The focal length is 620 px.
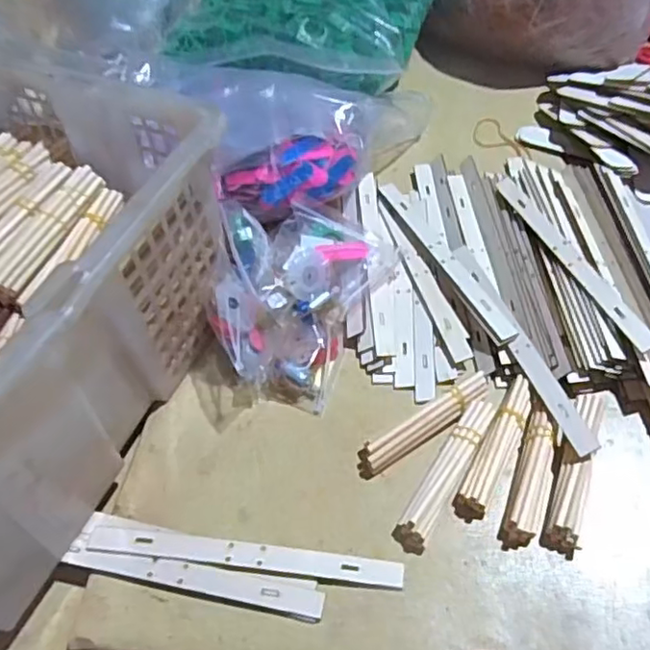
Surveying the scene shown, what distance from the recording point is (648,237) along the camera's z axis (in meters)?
0.482

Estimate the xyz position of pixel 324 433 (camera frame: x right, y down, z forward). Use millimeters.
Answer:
(0, 77, 441)

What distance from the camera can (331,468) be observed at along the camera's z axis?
427 millimetres

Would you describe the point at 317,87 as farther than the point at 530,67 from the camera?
No

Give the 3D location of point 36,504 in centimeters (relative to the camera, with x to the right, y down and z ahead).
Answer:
(-16.2, 10.1, 36.4)

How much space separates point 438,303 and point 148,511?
257 millimetres

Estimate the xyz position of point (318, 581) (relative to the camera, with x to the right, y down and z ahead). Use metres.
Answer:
(-0.003, 0.157, 0.381)

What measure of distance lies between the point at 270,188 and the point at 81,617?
1.087 feet

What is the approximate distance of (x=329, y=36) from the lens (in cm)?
55.6

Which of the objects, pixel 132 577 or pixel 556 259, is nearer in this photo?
pixel 132 577

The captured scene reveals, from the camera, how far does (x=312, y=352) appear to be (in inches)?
18.14

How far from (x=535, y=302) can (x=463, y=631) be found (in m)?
0.236

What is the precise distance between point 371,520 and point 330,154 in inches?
11.14

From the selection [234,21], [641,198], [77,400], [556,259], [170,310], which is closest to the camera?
[77,400]

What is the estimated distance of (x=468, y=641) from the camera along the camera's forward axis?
0.356 metres

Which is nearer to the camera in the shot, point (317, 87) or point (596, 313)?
point (596, 313)

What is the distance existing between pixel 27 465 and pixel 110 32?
48.3cm

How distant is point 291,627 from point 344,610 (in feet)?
0.106

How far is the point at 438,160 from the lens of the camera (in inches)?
22.87

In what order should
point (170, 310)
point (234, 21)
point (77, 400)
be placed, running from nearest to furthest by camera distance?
point (77, 400) < point (170, 310) < point (234, 21)

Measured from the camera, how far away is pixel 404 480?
1.366ft

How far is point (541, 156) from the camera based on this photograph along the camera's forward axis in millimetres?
584

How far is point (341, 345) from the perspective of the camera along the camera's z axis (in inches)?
18.83
